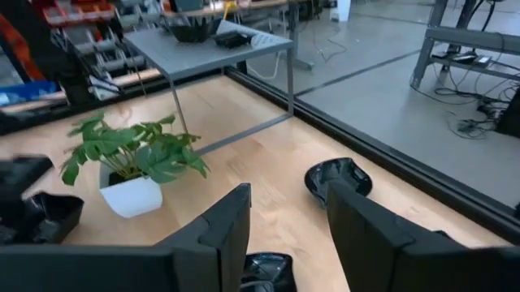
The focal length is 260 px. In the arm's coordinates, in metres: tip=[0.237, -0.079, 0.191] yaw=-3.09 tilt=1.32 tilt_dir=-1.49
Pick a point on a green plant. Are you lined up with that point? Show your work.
Green plant: pixel (141, 151)
Going straight down, the gripper lands: below the picture
Error right in the picture ≈ -0.160 m
Error up in the picture ≈ 0.170 m
Picture right, in the arm's axes = (cos(yaw), sin(yaw)) = (cos(-3.09), sin(-3.09)) = (-0.999, -0.052)
Picture up, in the arm's axes = (-sin(yaw), cos(yaw)) = (0.052, -0.999)
Move = error right * picture right + error up * picture up = -0.160 * (-0.999, -0.052) + 0.170 * (0.052, -0.999) = (0.169, -0.162) m
Target = tip + move = (0.237, -0.079) + (0.169, -0.162) = (0.406, -0.241) m
Distance to move = sqrt(0.169^2 + (-0.162)^2) = 0.234 m
Lined up (within 0.02 m)? 0.234 >= 0.02, so no
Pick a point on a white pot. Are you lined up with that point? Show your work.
White pot: pixel (132, 197)
Going straight down, the gripper lands: below the picture
Error right in the picture ≈ -0.199 m
Error up in the picture ≈ 0.167 m
Picture right, in the arm's axes = (cos(yaw), sin(yaw)) = (cos(-3.09), sin(-3.09)) = (-0.999, -0.052)
Picture up, in the arm's axes = (-sin(yaw), cos(yaw)) = (0.052, -0.999)
Move = error right * picture right + error up * picture up = -0.199 * (-0.999, -0.052) + 0.167 * (0.052, -0.999) = (0.207, -0.156) m
Target = tip + move = (0.237, -0.079) + (0.207, -0.156) = (0.444, -0.235) m
Distance to move = sqrt(0.207^2 + (-0.156)^2) = 0.259 m
Lined up (within 0.02 m)? 0.259 >= 0.02, so no
